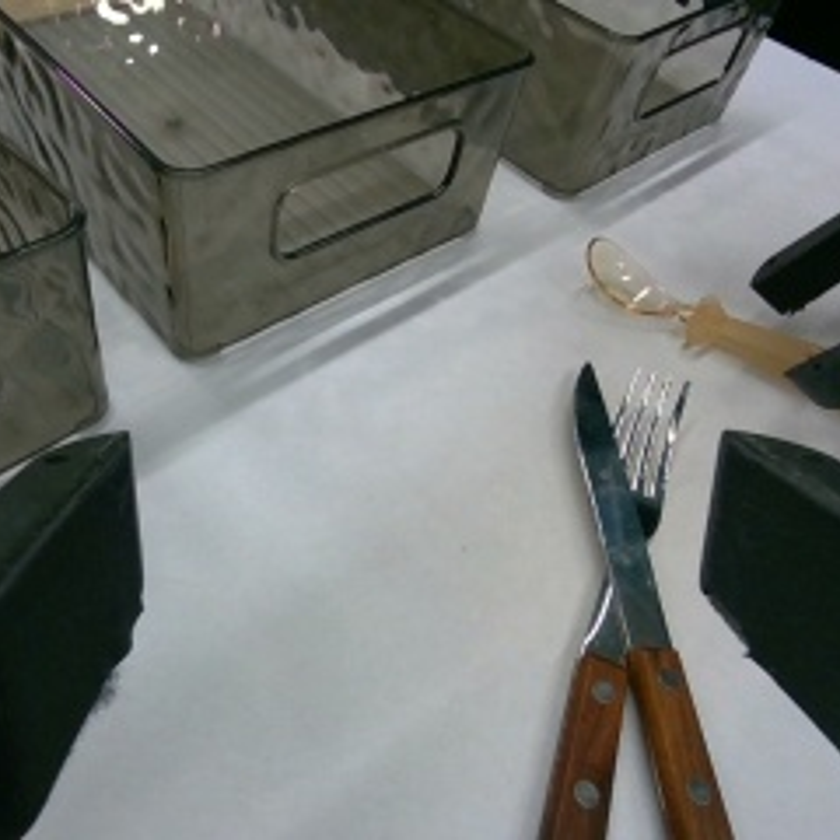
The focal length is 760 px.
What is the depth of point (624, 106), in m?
0.33
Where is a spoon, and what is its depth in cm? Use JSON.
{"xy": [775, 351], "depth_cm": 28.8}
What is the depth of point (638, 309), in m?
0.31
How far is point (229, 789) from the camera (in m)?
0.18
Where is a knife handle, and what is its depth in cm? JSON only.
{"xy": [579, 799], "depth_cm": 17.9}
